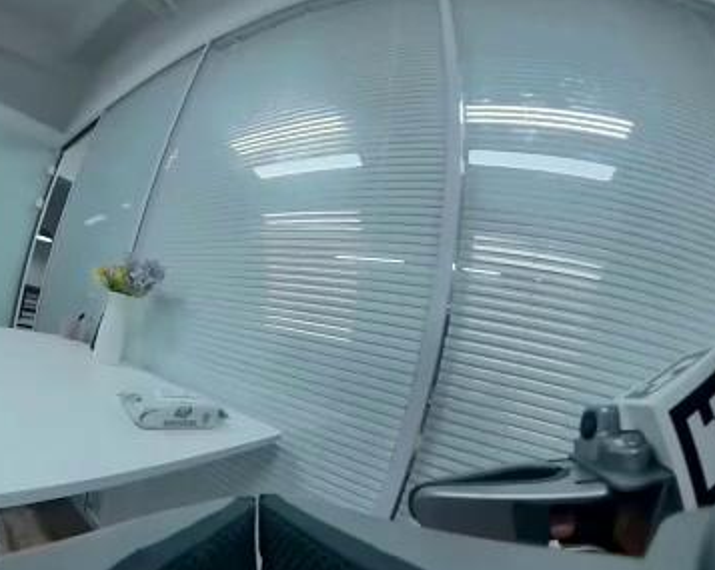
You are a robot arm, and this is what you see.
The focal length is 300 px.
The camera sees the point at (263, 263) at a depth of 0.820 m.
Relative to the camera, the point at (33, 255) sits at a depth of 1.833 m.
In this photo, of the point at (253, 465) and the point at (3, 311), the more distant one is the point at (3, 311).
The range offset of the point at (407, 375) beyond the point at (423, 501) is 0.480 m.
